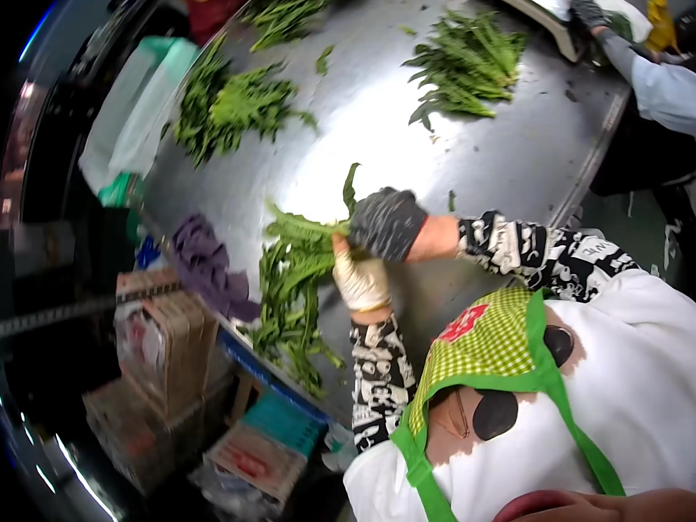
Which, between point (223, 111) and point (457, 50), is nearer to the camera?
point (457, 50)

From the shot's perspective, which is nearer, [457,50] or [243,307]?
[457,50]

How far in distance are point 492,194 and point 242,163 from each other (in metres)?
0.535

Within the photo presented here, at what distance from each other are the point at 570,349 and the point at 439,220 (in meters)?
0.219

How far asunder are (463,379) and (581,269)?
182mm

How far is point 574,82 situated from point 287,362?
937 millimetres

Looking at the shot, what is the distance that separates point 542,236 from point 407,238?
0.178 meters

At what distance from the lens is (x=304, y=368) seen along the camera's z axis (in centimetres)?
56.1

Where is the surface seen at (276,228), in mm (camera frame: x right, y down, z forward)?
(-112, -50, 410)

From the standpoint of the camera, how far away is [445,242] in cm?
31.0

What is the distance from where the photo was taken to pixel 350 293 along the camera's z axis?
0.371 m

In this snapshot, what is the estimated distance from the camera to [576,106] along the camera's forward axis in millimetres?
353

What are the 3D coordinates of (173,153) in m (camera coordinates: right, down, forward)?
(-0.491, -0.293, 0.589)

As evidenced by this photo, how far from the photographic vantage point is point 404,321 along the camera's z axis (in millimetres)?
558

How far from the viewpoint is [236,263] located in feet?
1.947

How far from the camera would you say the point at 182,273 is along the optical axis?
1.857 feet

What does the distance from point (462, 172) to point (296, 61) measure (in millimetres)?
463

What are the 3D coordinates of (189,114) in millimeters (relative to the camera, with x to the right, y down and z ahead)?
(-389, -347, 494)

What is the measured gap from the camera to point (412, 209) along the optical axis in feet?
1.048

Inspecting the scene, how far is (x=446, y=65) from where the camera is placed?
39.4cm
